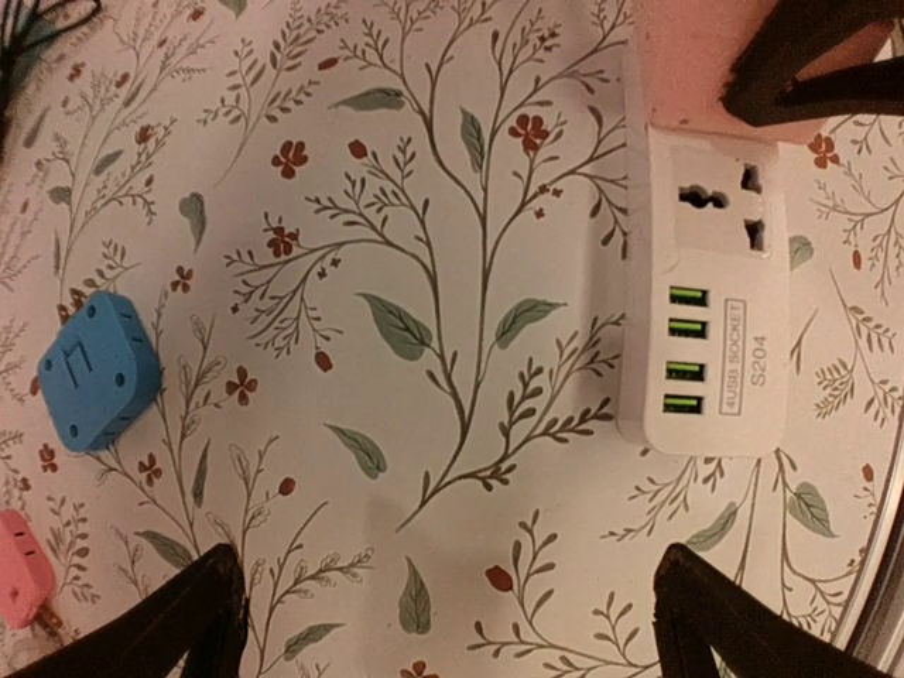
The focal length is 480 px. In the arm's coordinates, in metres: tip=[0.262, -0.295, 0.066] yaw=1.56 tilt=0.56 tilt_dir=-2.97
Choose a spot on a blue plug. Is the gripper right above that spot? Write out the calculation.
Blue plug: at (99, 373)
Spot straight below the gripper: (471, 506)
Error right in the picture: about -0.154 m
Error up in the picture: about 0.042 m
Picture right, in the arm's axes = (cos(yaw), sin(yaw)) = (cos(1.56), sin(1.56)) = (0.011, 1.000)
Picture up, in the arm's axes = (-sin(yaw), cos(yaw)) = (-1.000, 0.011)
Move = error right * picture right + error up * picture up = -0.154 * (0.011, 1.000) + 0.042 * (-1.000, 0.011) = (-0.044, -0.154) m
Target = tip + move = (0.262, -0.295) + (-0.044, -0.154) = (0.218, -0.449) m
Length of the move = sqrt((-0.044)^2 + (-0.154)^2) = 0.160 m
Lined up (within 0.02 m)? 0.160 >= 0.02, so no
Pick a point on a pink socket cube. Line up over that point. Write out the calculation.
Pink socket cube: at (692, 41)
Spot straight below the gripper: (471, 506)
Error right in the picture: about 0.060 m
Error up in the picture: about 0.122 m
Picture right, in the arm's axes = (cos(yaw), sin(yaw)) = (cos(1.56), sin(1.56)) = (0.011, 1.000)
Picture up, in the arm's axes = (-sin(yaw), cos(yaw)) = (-1.000, 0.011)
Move = error right * picture right + error up * picture up = 0.060 * (0.011, 1.000) + 0.122 * (-1.000, 0.011) = (-0.121, 0.061) m
Target = tip + move = (0.262, -0.295) + (-0.121, 0.061) = (0.141, -0.234) m
Length of the move = sqrt((-0.121)^2 + 0.061^2) = 0.136 m
Lined up before moving (within 0.02 m)? 0.136 >= 0.02, so no
